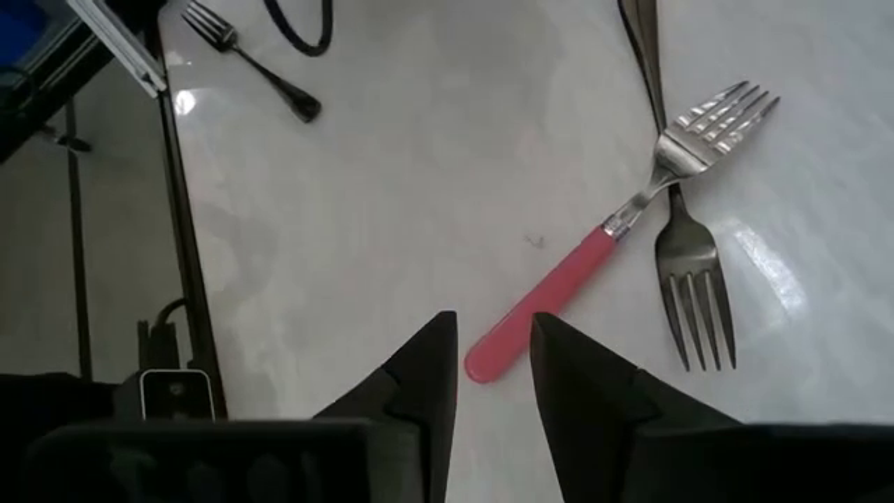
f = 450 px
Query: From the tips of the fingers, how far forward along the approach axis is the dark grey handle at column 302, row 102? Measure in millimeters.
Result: 259mm.
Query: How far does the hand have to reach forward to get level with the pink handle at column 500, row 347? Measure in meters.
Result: 0.102m.
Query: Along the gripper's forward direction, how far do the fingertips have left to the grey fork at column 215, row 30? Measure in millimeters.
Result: 357mm.
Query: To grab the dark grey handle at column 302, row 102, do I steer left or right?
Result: Left.
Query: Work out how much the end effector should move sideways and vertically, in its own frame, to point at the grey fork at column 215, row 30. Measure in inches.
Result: 8.9in left, 4.1in up.
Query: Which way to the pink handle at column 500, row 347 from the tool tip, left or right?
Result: Right.
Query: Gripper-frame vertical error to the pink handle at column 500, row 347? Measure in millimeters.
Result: 69mm down.
